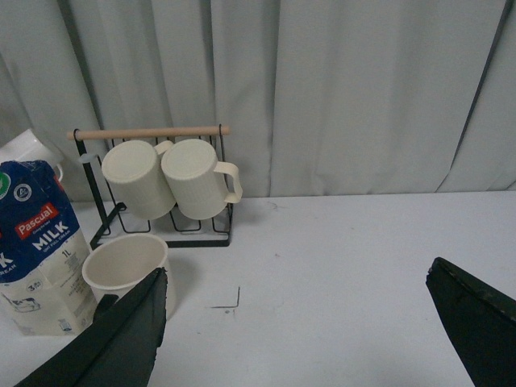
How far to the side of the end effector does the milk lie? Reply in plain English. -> Close to 226 millimeters left.
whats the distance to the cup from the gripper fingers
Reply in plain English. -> It measures 373 millimeters.
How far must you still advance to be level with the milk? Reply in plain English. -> 163 millimeters or so.
